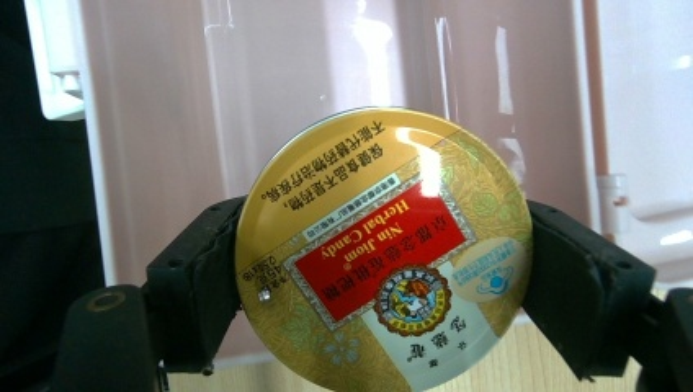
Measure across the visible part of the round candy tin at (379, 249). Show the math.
Physical size ≈ 6.4 cm
Opposite edges: (236, 249), (530, 249)
Apparent size = 530 − 236 = 294 px
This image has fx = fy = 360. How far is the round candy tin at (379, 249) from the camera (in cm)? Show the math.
Depth = focal length × physical size / apparent size = 360 × 6.4 / 294 = 7.8 cm
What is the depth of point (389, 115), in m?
0.07
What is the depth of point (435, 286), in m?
0.08
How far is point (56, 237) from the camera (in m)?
0.24
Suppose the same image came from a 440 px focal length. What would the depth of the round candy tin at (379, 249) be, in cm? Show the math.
Depth = focal length × physical size / apparent size = 440 × 6.4 / 294 = 9.6 cm
